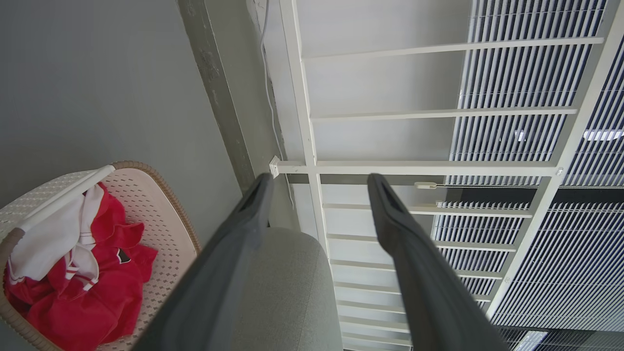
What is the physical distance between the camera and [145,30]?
479 mm

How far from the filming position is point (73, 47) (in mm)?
356

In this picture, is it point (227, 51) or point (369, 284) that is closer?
point (227, 51)

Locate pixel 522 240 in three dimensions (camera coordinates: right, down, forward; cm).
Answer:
(80.9, 27.7, 87.7)

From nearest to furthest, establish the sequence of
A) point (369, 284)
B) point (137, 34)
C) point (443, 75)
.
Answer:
point (137, 34), point (443, 75), point (369, 284)

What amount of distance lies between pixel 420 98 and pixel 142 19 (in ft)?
2.928

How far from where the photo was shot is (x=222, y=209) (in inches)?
29.32

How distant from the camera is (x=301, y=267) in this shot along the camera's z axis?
2.051 ft

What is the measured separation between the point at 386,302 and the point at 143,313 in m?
1.280

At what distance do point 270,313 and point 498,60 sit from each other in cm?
88.8

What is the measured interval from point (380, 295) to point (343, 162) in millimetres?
882

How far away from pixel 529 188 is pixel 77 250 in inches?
49.90

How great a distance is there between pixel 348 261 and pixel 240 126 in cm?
85.8

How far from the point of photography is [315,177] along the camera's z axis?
917 millimetres

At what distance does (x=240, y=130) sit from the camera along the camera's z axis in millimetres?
716

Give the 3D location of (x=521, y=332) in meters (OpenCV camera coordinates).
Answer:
(1.239, 0.968, 1.310)

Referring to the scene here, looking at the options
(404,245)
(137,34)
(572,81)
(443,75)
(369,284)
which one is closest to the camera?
(404,245)

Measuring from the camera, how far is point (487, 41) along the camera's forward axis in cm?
63.7

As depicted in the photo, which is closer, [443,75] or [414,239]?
[414,239]

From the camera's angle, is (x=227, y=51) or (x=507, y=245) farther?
(x=507, y=245)

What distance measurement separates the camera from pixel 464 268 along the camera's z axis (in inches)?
43.06

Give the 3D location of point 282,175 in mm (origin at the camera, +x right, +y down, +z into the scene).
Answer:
(-127, 32, 1044)

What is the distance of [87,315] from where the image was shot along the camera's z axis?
0.998 ft
